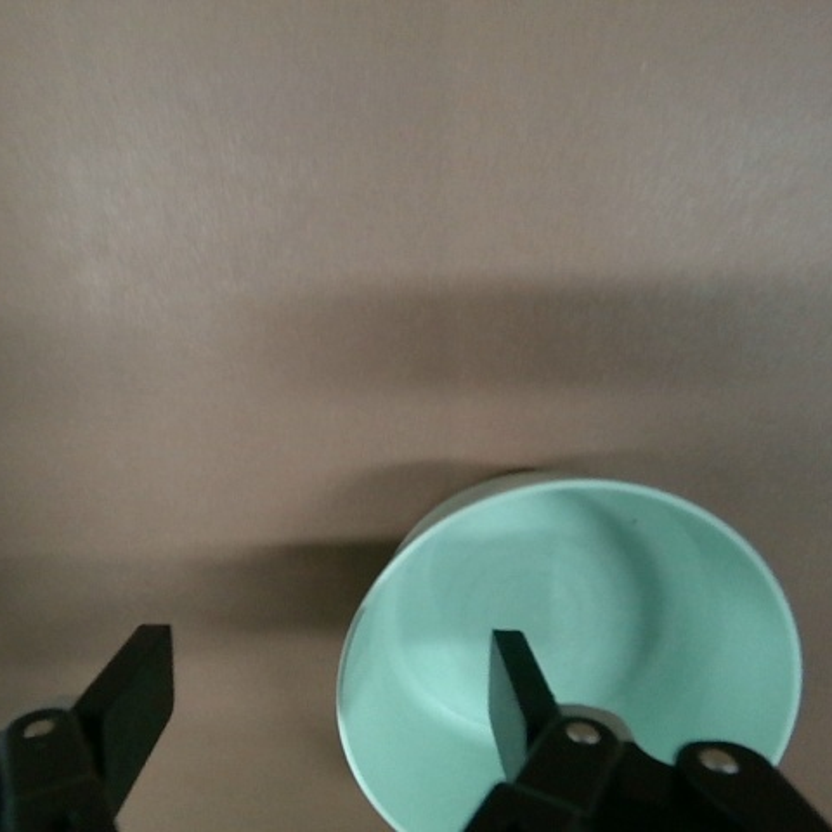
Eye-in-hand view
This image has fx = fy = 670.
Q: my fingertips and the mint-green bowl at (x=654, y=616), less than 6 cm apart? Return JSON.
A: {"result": false}
